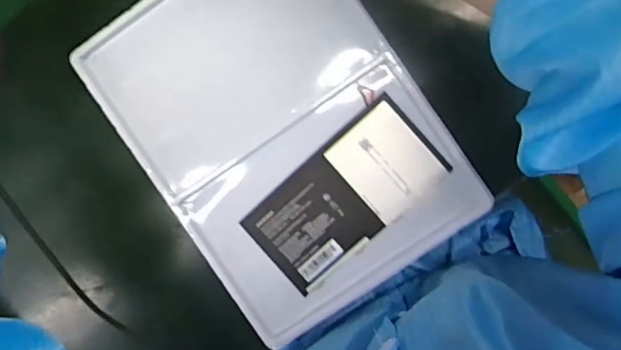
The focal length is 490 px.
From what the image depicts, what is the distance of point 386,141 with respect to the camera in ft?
1.42

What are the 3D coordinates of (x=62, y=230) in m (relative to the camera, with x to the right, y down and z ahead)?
(-0.248, 0.056, 0.484)

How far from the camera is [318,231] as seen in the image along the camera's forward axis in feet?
1.44

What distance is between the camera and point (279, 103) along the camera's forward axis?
0.44 meters

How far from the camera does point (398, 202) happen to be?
1.438 feet

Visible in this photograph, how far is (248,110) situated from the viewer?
0.44m

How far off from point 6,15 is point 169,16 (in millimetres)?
157

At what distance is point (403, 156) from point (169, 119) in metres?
0.21

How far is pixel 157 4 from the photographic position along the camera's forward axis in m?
0.43

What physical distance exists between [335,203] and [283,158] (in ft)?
0.20

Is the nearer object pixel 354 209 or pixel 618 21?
pixel 618 21

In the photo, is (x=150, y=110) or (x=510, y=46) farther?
(x=150, y=110)

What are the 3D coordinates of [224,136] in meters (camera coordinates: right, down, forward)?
(-0.078, -0.035, 0.442)

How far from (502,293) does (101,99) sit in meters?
0.36

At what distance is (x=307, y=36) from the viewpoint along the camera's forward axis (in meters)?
0.43

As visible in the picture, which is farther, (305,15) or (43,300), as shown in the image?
(43,300)

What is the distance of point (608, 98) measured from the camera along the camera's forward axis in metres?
0.23

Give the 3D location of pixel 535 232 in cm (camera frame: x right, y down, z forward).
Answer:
(25.0, 6.3, 55.0)

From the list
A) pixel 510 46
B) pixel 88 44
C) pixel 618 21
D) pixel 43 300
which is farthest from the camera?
pixel 43 300

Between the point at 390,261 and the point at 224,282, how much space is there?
15.1cm

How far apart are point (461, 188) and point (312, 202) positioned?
0.13 meters

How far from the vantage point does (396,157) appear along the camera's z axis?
0.43 meters

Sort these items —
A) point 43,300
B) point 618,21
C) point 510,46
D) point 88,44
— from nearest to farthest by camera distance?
1. point 618,21
2. point 510,46
3. point 88,44
4. point 43,300
